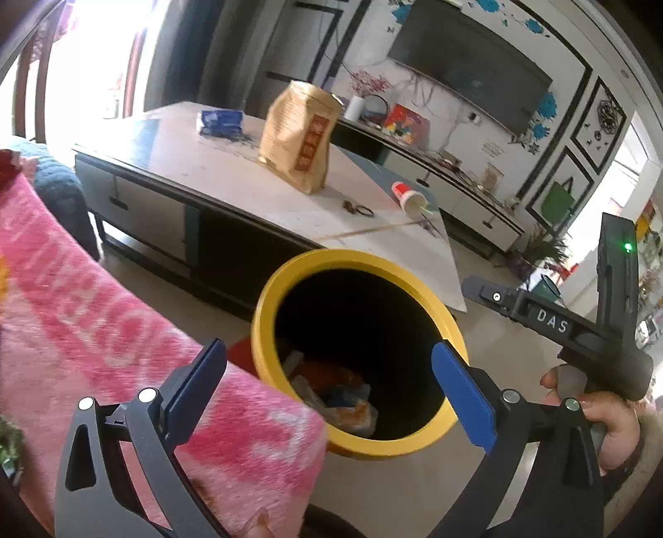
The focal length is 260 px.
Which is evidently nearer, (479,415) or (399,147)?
(479,415)

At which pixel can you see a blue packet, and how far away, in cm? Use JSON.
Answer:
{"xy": [220, 122], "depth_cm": 68.7}

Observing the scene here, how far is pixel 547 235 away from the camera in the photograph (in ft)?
5.626

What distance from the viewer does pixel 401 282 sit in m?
0.366

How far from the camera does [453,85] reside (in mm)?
1380

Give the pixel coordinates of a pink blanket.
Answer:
(83, 298)

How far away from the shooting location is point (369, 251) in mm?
532

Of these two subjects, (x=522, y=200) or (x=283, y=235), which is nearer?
(x=283, y=235)

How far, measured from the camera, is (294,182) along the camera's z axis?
59.8 cm

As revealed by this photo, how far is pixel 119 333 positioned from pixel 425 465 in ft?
2.955

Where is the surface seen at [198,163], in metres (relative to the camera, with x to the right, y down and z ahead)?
(-0.334, -0.275, 0.542)

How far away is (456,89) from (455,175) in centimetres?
71.5

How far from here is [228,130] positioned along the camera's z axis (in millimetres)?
710

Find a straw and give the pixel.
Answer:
(425, 209)

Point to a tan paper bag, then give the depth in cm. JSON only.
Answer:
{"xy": [298, 137], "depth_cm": 51.3}

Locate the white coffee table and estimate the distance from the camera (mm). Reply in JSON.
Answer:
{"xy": [207, 166], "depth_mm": 547}

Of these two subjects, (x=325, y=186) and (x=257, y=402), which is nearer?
(x=257, y=402)

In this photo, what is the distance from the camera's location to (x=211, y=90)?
4.785 feet

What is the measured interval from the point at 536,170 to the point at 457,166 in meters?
0.801

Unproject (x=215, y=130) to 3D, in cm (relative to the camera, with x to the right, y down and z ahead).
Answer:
(-37.8, -46.7, 68.5)

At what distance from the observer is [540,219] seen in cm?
174.8

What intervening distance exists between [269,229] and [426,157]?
1.601 metres

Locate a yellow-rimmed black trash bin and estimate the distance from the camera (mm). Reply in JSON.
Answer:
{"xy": [290, 265], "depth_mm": 299}
